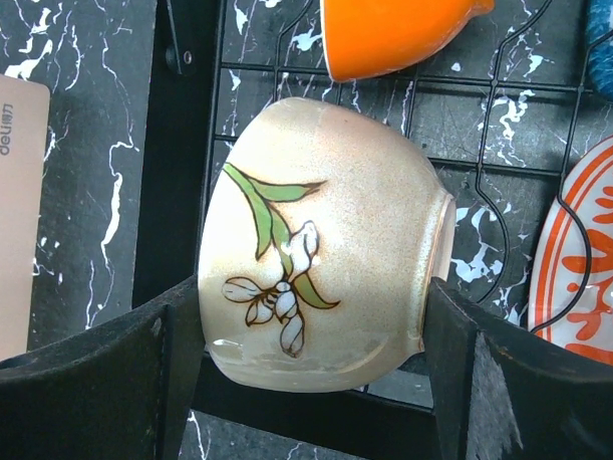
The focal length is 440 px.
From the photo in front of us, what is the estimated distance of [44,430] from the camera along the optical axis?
2.55 inches

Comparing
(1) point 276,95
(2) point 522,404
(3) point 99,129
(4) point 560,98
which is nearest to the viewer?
(2) point 522,404

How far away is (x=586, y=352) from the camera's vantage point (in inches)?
7.15

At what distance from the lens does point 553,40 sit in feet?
0.653

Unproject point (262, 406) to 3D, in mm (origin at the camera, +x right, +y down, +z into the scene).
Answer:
(-21, 84, 207)

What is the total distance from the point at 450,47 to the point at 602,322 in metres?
0.149

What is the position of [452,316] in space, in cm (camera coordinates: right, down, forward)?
(3.7, 2.2, 10.8)

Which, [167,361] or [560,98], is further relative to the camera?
[560,98]

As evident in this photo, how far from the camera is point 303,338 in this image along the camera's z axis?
0.127 m

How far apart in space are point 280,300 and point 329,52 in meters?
0.084

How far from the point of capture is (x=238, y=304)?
0.127 metres

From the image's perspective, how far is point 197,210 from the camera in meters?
0.236

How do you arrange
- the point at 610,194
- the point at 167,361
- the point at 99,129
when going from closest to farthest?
the point at 167,361
the point at 610,194
the point at 99,129

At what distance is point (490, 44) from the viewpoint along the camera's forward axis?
20.9cm

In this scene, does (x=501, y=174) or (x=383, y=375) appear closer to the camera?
(x=383, y=375)

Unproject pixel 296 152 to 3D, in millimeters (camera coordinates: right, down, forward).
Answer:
(-3, -23, 129)

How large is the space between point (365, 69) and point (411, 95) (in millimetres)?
70

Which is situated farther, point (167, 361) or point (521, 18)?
point (521, 18)

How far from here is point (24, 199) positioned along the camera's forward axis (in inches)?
11.87

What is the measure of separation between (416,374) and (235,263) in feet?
0.509

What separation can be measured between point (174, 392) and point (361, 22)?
12.0cm

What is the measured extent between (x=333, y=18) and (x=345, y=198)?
0.056 m

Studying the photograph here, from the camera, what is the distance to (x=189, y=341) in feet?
0.412
